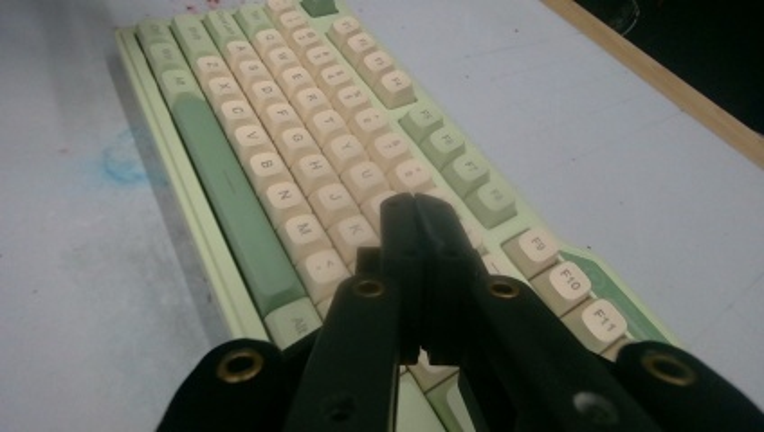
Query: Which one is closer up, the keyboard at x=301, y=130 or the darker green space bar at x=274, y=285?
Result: the darker green space bar
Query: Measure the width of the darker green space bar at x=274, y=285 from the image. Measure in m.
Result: 0.016 meters
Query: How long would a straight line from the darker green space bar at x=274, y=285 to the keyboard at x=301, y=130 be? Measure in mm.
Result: 81 millimeters
